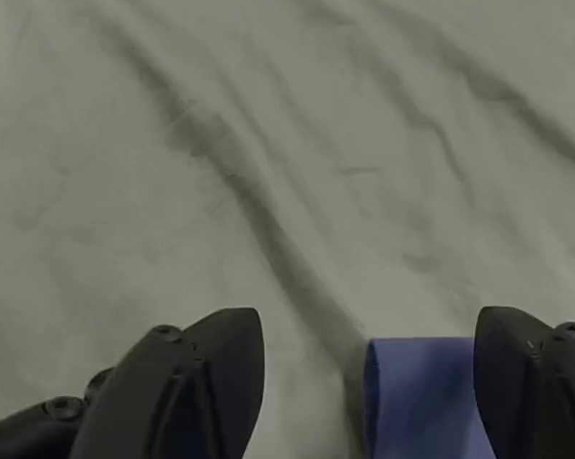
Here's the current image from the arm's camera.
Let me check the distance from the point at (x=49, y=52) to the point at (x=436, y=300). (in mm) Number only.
216
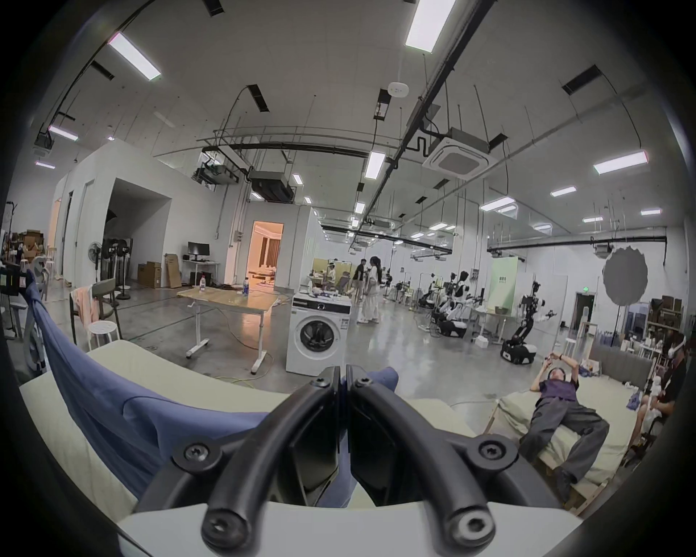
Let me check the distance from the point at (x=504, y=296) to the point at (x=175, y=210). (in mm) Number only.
8609
